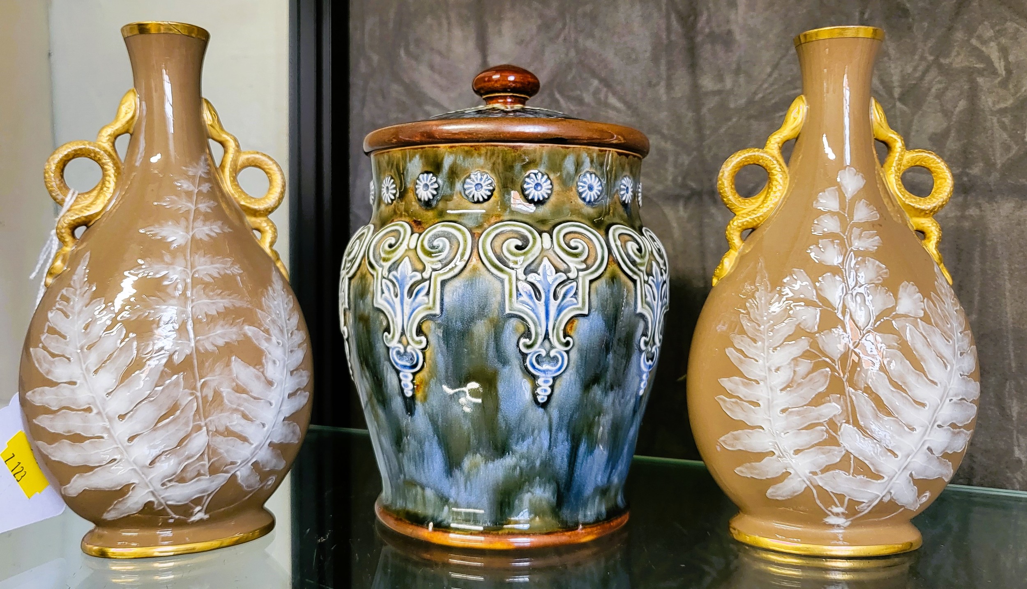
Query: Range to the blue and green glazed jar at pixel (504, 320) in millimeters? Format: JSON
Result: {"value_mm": 491}
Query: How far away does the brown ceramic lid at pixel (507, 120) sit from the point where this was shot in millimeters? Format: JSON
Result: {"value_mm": 504}
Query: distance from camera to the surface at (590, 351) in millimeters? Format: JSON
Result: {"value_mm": 497}
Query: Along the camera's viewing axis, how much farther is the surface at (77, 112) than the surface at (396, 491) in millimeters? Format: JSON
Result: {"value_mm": 170}
